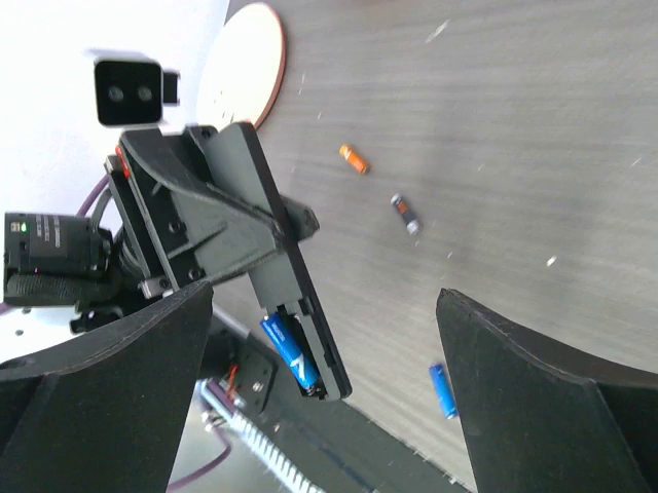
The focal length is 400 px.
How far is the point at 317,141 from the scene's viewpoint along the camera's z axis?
477mm

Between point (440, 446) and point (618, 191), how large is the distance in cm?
23.8

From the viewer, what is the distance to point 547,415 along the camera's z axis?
0.074 meters

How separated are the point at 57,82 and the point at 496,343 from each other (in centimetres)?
68.6

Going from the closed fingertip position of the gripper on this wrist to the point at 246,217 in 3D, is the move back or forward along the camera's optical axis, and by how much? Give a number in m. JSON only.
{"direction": "forward", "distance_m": 0.044}

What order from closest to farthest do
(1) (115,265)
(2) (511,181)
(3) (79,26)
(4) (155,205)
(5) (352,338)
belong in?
(4) (155,205)
(1) (115,265)
(2) (511,181)
(5) (352,338)
(3) (79,26)

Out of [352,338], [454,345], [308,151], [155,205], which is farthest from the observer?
[308,151]

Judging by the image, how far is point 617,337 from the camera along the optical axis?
261 millimetres

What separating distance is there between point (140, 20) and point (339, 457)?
2.201 ft

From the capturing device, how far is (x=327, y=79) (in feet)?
1.558

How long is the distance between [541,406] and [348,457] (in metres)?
0.367

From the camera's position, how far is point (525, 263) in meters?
0.305

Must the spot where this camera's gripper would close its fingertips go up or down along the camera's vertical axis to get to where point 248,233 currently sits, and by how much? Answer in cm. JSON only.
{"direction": "up", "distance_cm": 2.4}

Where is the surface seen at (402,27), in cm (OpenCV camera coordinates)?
(7.4, -22.4, 40.9)

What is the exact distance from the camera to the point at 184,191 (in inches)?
8.24

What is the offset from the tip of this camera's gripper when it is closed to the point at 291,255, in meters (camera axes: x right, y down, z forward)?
(-0.016, -0.014, 0.048)

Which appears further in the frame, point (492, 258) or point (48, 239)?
point (492, 258)

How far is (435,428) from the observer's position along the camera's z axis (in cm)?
33.9

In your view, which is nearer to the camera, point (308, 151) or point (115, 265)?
point (115, 265)

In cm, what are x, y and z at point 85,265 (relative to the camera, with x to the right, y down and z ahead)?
(-16.7, 1.3, 27.2)

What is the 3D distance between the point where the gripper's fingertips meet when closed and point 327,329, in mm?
57

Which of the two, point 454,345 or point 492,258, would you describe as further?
point 492,258

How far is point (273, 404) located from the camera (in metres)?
0.474

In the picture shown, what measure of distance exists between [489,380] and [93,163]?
0.687 meters

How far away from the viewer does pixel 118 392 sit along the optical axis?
0.279 feet

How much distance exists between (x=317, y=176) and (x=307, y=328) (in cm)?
29.7

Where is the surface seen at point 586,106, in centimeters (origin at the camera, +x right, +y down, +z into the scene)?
(18.5, -10.1, 28.8)
